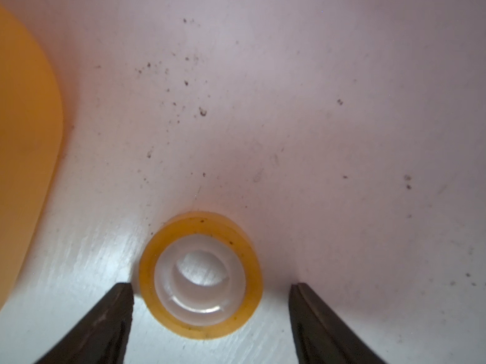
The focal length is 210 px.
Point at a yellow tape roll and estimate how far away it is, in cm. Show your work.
Location: (201, 224)
Endpoints: (155, 234), (248, 319)
Size in the image = √((248 − 155)² + (319 − 234)²) = 126 px
Real size ≈ 5.4 cm
Distance = focal length × real size / size in the image = 210 × 5.4 / 126 = 9.0 cm
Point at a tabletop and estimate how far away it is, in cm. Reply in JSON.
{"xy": [347, 119], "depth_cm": 8.3}
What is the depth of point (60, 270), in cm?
10.0
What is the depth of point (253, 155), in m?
0.087
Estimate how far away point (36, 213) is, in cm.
9.2
